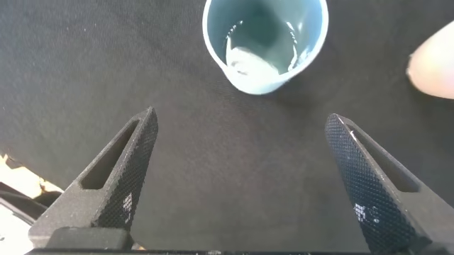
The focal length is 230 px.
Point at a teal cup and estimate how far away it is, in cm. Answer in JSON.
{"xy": [265, 34], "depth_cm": 22.7}
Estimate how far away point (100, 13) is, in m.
0.24
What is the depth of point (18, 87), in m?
0.26
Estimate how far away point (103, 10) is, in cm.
24.5
